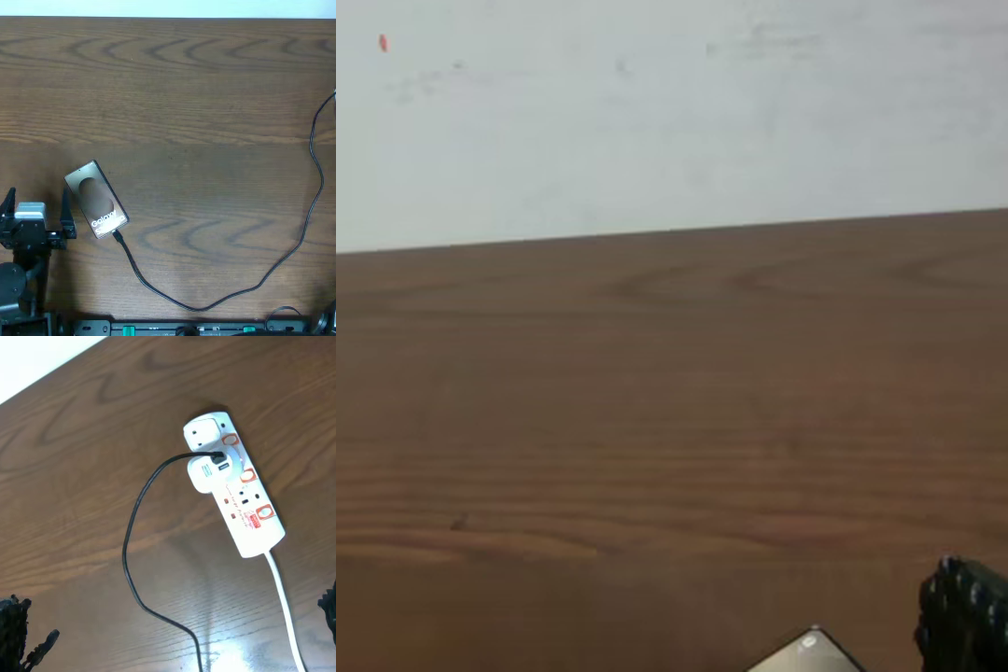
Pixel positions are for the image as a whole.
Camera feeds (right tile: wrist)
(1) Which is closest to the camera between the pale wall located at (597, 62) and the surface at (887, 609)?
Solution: surface at (887, 609)
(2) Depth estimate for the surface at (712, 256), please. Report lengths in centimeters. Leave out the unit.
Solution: 57.3
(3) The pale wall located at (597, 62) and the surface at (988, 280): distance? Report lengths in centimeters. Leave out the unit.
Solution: 31.6
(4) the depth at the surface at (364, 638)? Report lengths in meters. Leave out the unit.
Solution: 0.282
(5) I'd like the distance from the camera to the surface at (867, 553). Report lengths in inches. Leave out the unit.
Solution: 12.5
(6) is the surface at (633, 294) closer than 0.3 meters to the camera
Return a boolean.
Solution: False
